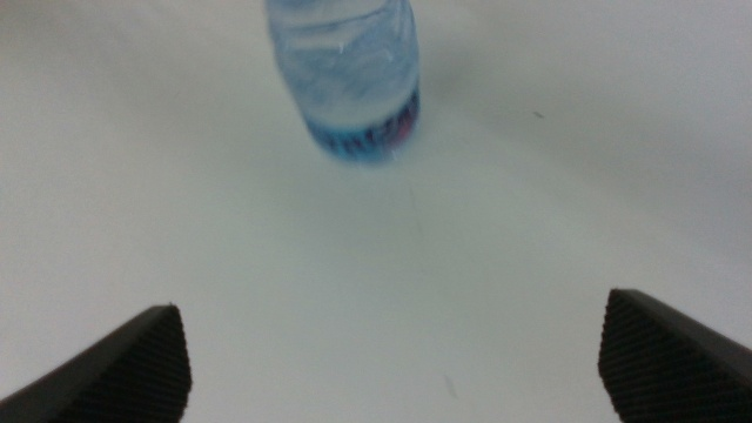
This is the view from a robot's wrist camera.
> How far should the fingers shift up or down, in the wrist frame, to be in line with the bottle at (x=364, y=121)?
a: up: 0.022 m
b: down: 0.022 m
a
> How far must you still advance to be level with the bottle at (x=364, y=121)?
a: 0.486 m
b: 0.811 m
c: 0.174 m
d: 0.291 m
c
> With respect to the gripper, is the bottle at (x=364, y=121) located on the left or on the right?
a: right
b: left
b
